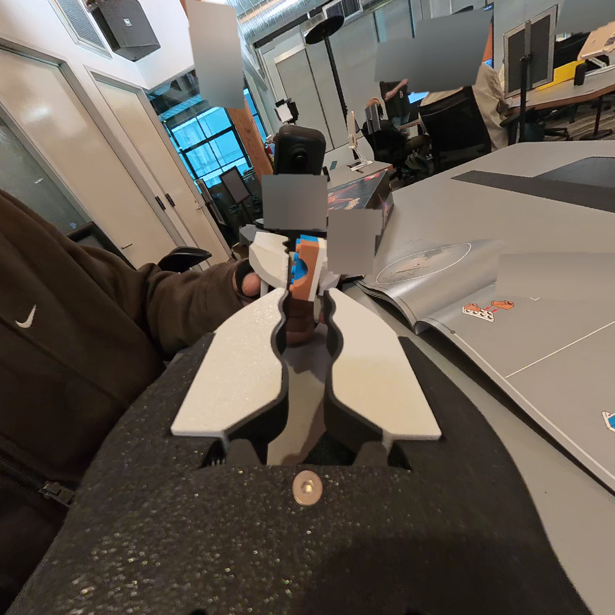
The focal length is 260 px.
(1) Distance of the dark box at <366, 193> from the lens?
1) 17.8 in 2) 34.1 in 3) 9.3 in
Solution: 1
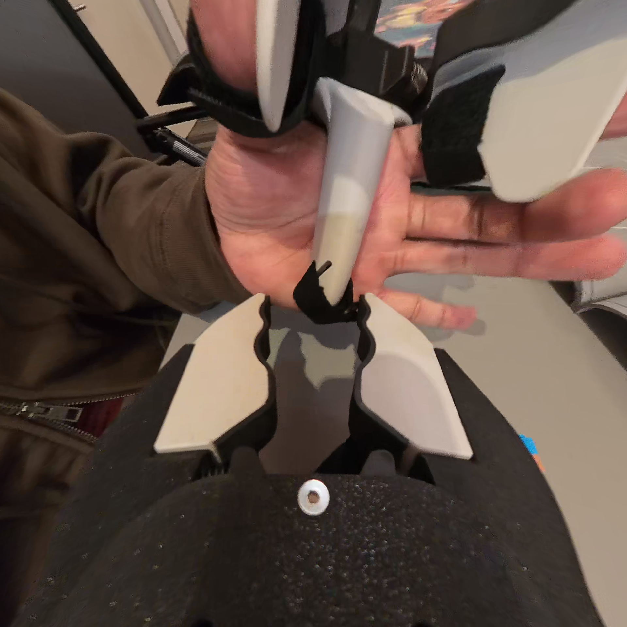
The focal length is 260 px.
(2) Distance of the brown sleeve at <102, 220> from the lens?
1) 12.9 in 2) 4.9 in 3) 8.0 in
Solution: 3
